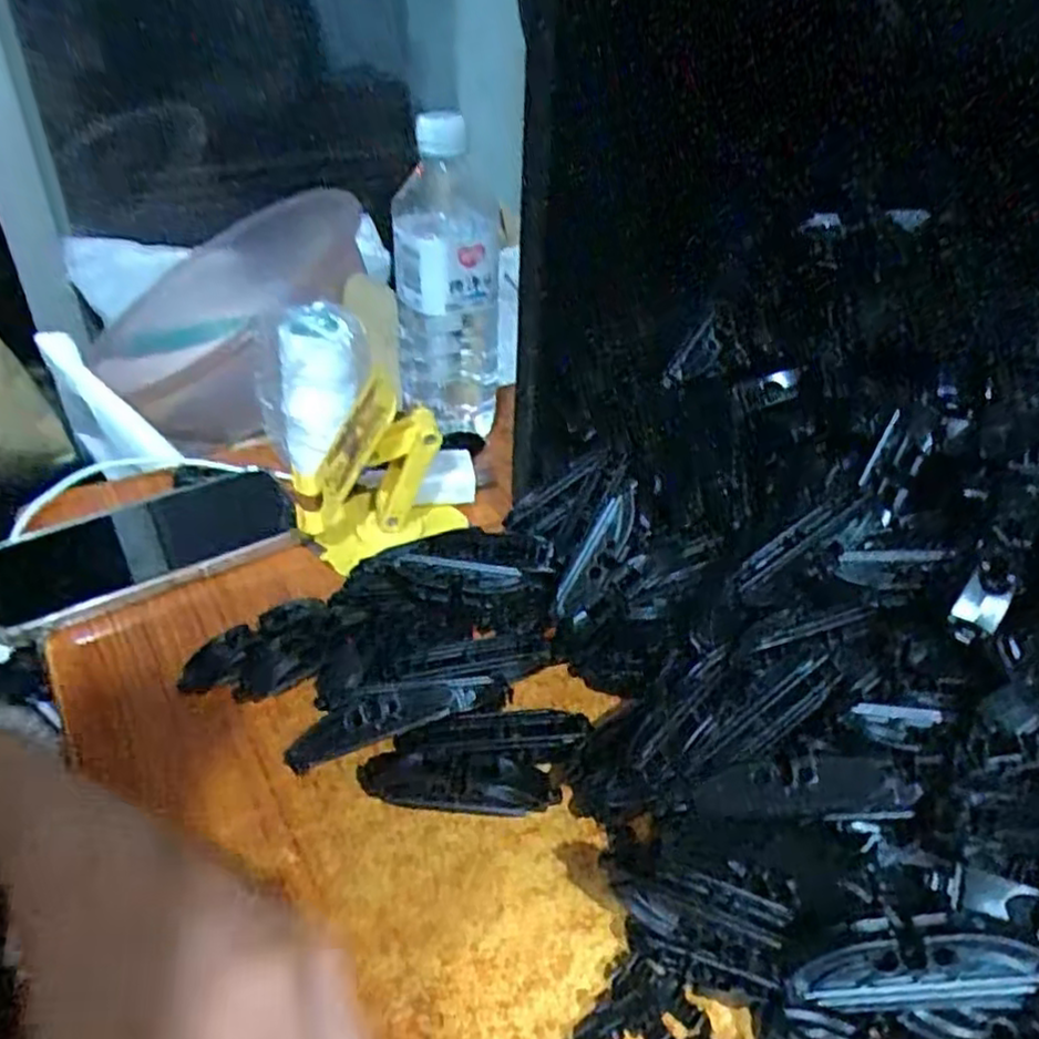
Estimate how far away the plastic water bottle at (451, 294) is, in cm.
53.3
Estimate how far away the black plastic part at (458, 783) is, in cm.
33.4
